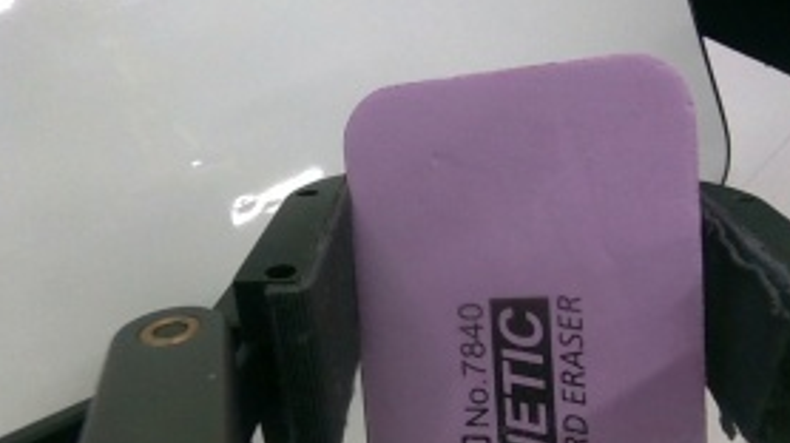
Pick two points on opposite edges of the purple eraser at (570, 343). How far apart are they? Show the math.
True size ≈ 5.2 cm
Edge pixels: (365, 350), (700, 339)
Size in pixels = √((700 − 365)² + (350 − 339)²) = 335 px
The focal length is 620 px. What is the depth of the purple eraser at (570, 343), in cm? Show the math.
Depth = focal length × true size ÷ size in pixels = 620 × 5.2 ÷ 335 = 9.6 cm
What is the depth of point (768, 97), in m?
0.45
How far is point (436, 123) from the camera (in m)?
0.09
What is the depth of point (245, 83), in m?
0.16
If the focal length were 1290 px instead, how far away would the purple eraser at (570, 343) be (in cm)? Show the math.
Depth = focal length × true size ÷ size in pixels = 1290 × 5.2 ÷ 335 = 20.0 cm
